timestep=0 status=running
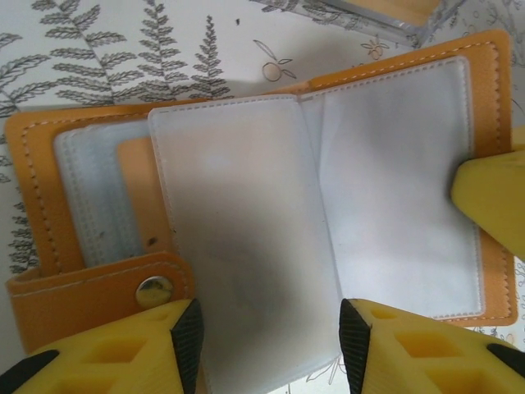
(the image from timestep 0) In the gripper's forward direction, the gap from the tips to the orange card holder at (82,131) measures 0.018 m.
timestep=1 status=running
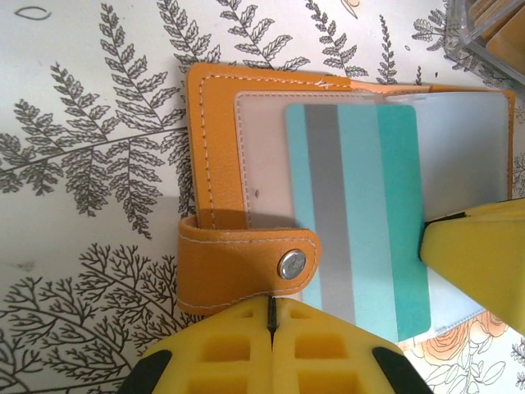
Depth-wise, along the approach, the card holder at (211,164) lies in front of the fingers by 0.013 m.
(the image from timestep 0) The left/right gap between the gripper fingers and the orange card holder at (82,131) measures 0.053 m left.
